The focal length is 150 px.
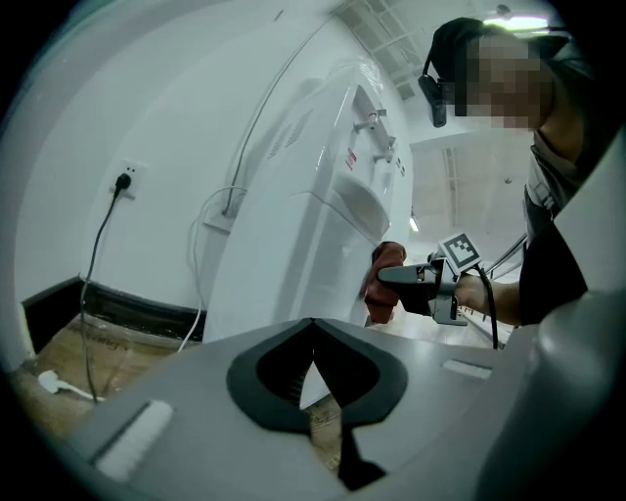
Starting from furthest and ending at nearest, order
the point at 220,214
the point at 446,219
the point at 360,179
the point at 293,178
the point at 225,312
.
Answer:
the point at 446,219 → the point at 220,214 → the point at 360,179 → the point at 225,312 → the point at 293,178

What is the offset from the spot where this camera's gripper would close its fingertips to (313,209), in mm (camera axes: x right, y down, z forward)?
(-7, -102, 76)

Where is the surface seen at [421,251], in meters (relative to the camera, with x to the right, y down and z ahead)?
(4.485, 0.167, 5.356)

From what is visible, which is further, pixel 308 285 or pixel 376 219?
pixel 376 219

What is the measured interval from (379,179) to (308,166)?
269 millimetres

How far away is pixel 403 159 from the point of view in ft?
4.184

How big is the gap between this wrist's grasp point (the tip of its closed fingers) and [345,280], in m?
0.144

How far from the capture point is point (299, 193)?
19.5 cm

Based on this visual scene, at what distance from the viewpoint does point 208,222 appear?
352 millimetres

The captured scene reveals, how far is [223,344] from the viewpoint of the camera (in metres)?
0.064

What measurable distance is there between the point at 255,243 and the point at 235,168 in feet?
0.982

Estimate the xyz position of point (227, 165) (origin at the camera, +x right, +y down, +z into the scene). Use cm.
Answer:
(-25.0, -24.0, 36.4)

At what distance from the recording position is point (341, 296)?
24.3 cm

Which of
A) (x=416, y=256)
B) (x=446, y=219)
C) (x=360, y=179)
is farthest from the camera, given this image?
(x=416, y=256)

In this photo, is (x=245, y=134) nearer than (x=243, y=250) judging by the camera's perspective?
No

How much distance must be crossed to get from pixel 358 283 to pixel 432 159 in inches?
154.50

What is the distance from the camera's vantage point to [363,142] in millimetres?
314

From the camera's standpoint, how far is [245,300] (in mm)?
212

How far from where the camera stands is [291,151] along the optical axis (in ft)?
0.873

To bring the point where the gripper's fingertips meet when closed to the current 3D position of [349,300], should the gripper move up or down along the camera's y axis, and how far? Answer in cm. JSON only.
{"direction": "down", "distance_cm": 4.5}

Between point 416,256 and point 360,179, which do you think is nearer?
point 360,179

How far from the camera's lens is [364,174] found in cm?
32.2

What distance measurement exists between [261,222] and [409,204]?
1670mm

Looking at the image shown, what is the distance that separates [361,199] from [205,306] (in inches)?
18.83

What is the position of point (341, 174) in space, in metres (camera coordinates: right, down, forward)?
(0.042, -0.108, 0.203)

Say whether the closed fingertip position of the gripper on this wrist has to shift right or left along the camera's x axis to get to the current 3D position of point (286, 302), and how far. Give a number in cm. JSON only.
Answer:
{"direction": "left", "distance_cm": 4.0}

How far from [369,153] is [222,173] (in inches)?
16.09
